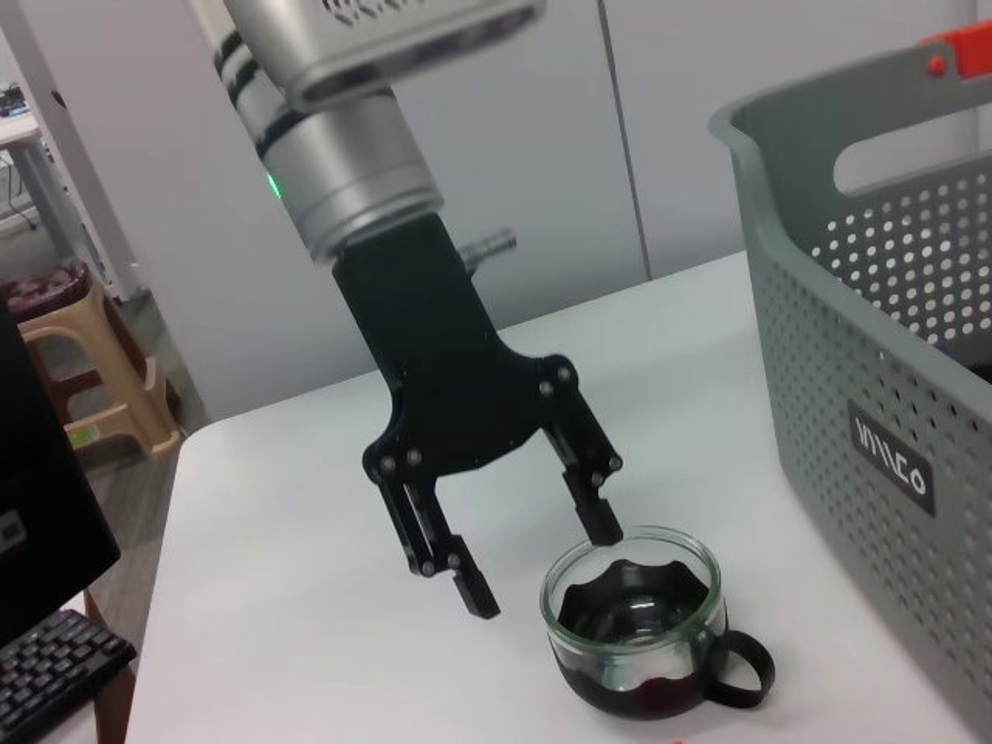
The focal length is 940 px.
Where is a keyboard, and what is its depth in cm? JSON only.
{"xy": [53, 670], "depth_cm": 80.5}
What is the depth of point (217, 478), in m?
0.651
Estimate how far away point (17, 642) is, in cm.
85.1
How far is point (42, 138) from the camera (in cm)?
348.7
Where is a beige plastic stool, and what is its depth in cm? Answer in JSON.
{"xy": [64, 303], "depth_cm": 227.8}
